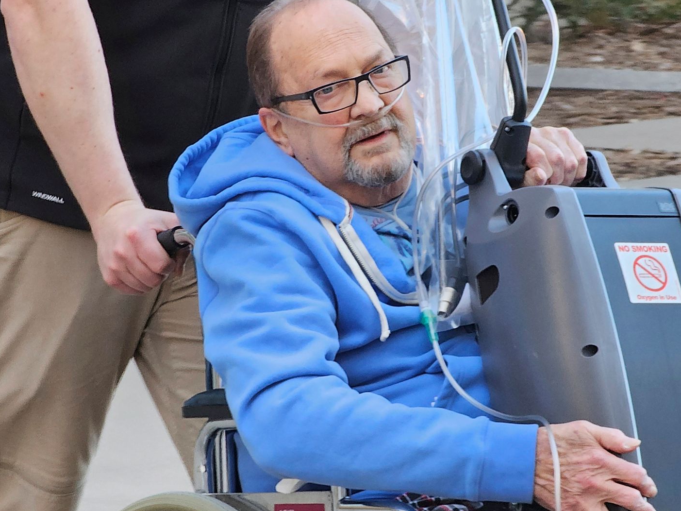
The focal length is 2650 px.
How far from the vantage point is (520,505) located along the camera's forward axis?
12.9 ft

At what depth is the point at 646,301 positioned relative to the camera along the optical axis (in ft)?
12.8

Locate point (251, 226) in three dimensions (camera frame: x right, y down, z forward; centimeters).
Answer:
(-14, -5, 412)

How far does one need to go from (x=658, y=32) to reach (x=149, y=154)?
15611 millimetres

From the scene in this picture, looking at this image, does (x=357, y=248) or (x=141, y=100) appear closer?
(x=357, y=248)

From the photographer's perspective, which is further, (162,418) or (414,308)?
(162,418)

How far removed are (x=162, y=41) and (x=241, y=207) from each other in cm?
86

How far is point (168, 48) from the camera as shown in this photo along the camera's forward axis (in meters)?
4.94

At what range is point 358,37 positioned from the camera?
14.5 feet

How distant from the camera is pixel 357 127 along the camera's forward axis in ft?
14.3

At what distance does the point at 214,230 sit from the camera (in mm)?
4165

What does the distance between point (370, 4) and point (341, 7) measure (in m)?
0.49

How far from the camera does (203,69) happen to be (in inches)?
197

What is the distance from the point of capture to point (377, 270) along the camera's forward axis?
4234 mm

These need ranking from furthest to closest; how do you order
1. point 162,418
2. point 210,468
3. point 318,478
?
point 162,418 > point 210,468 > point 318,478

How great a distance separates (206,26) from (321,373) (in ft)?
4.16

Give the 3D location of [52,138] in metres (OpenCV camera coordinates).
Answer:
(-0.49, -0.20, 4.52)

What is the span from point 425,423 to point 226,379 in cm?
37

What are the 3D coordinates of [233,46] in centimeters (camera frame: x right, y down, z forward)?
(-20, -40, 504)

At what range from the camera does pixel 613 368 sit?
3.78m

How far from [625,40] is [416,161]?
15.5 metres

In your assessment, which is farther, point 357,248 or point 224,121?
point 224,121

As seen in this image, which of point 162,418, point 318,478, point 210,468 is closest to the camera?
point 318,478
